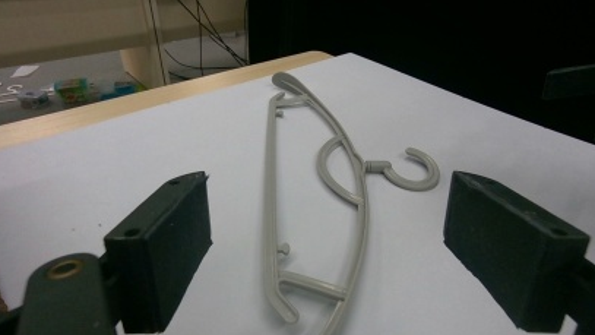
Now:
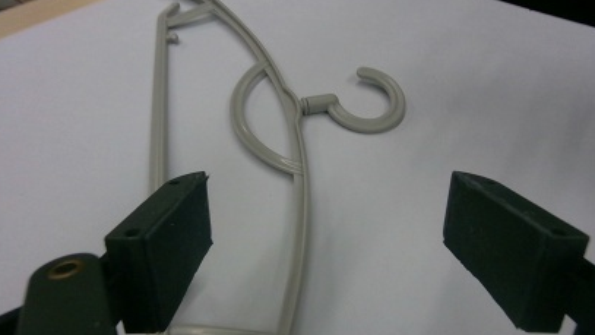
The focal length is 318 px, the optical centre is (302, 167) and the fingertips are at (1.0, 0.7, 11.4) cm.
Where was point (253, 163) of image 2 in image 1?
[331, 195]
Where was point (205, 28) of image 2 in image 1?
[301, 110]
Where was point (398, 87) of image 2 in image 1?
[434, 163]
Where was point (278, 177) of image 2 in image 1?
[348, 207]
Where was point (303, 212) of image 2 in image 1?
[364, 228]
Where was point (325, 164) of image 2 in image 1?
[380, 204]
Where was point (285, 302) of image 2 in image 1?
[350, 273]
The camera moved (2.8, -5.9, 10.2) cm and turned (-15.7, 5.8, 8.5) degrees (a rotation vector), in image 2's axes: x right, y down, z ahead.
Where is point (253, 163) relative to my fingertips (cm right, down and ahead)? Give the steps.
Same point in image 1: (331, 195)
Lens distortion: small
With the camera's turn undone = (331, 195) rotated by (15.7, -5.8, -8.5) degrees = (296, 105)
Parallax in y = 105 - 163 = -58 px
Pixels from centre = 105 - 167 = -62 px
Depth = (focal length * move down - pixels from centre * move ahead) / parallax = (318 * (-5.9) - (-62) * 10.2) / (-58) = (-1876.2 - (-632.4)) / (-58) = -1243.8 / (-58) = 21.4 cm
Right of the camera = (x - centre x) * depth / focal length = (253 - 302) * 21.4 / 318 = -3.3 cm
Down from the camera = (y - centre y) * depth / focal length = (163 - 167) * 21.4 / 318 = -0.3 cm
From the fingertips = (right, down, depth) - fingertips = (-3.3, -0.3, 21.4) - (1.0, 0.7, 11.4) = (-4.3, -1.0, 10.0) cm
If I closed now, would that point be between the fingertips? no
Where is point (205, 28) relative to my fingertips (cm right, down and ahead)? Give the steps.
Same point in image 1: (301, 110)
Lens distortion: small
With the camera's turn undone = (301, 110) rotated by (15.7, -5.8, -8.5) degrees = (251, 16)
Parallax in x = 251 - 205 = 46 px
Pixels from centre = 251 - 302 = -51 px
Depth = (focal length * move right - pixels from centre * move ahead) / parallax = (318 * 2.8 - (-51) * 10.2) / 46 = (890.4 - (-520.2)) / 46 = 1410.6 / 46 = 30.7 cm
Right of the camera: about -9.5 cm
Down from the camera: about -13.5 cm
From the fingertips = (right, down, depth) - fingertips = (-9.5, -13.5, 30.7) - (1.0, 0.7, 11.4) = (-10.5, -14.2, 19.3) cm
If I closed now, would that point be between the fingertips? no
